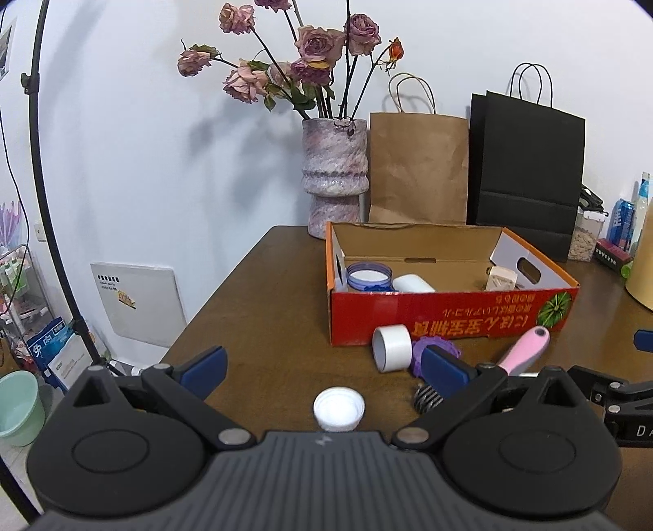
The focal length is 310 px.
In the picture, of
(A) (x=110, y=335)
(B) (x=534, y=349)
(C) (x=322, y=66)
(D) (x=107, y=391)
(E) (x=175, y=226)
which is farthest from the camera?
(A) (x=110, y=335)

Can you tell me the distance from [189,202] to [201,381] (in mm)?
741

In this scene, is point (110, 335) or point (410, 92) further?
point (110, 335)

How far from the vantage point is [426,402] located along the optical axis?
23.2cm

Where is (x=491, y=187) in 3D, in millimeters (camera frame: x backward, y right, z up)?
(-507, 321, 164)

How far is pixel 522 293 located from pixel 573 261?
0.43 metres

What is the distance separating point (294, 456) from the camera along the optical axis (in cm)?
5.3

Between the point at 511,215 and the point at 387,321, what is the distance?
410 millimetres

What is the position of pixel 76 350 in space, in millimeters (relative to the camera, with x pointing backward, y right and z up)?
(-928, -1038, -326)

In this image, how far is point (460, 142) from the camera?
1.734 ft

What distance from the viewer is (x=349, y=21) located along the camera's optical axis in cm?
34.9

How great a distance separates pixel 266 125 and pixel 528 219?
0.60 m

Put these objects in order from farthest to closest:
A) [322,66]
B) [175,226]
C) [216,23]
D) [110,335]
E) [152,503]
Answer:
[110,335], [175,226], [216,23], [322,66], [152,503]

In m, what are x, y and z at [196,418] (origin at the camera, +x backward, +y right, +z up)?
(-0.064, -0.032, -0.036)

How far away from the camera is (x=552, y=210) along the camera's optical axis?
49.4cm

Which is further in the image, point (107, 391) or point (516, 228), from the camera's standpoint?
point (516, 228)

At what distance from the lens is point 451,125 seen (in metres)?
0.52

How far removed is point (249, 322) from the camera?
36.5cm

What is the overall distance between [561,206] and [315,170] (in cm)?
51.8

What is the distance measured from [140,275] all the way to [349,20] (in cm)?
91.8

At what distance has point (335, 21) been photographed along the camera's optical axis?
0.50 meters

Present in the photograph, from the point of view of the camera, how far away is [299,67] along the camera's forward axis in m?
0.39
